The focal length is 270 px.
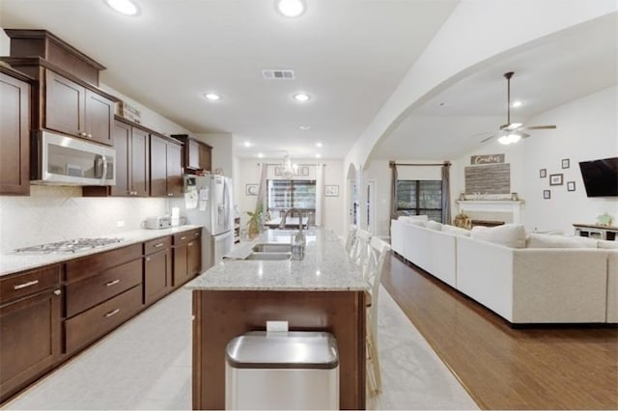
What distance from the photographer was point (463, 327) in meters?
2.83

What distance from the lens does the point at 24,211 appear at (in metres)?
2.41

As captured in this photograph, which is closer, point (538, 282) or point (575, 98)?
point (538, 282)

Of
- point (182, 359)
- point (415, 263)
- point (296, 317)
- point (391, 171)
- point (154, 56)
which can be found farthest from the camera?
point (391, 171)

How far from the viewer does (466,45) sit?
2.10 metres

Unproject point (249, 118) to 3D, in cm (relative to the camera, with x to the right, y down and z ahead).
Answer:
(-103, -151, 473)

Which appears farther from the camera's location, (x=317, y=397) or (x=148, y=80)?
(x=148, y=80)

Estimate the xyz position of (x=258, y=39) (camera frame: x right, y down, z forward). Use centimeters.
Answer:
(-45, -146, 241)

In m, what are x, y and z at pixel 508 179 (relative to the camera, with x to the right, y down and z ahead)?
(5.71, -0.73, 7.85)

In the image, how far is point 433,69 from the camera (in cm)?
252

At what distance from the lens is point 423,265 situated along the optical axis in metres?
4.83

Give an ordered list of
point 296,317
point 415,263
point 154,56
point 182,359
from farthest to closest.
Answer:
1. point 415,263
2. point 154,56
3. point 182,359
4. point 296,317

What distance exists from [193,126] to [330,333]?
4976 millimetres

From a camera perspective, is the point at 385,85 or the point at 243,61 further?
the point at 385,85

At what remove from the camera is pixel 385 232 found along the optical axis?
897 cm

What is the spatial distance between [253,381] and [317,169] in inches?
330

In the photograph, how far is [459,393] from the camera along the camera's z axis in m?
1.88

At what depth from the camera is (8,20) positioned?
2.18 m

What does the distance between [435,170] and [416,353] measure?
784cm

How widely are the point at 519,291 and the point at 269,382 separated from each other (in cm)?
277

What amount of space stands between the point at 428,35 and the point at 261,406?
114 inches

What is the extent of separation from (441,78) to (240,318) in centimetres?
250

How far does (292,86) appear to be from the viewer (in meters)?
3.39
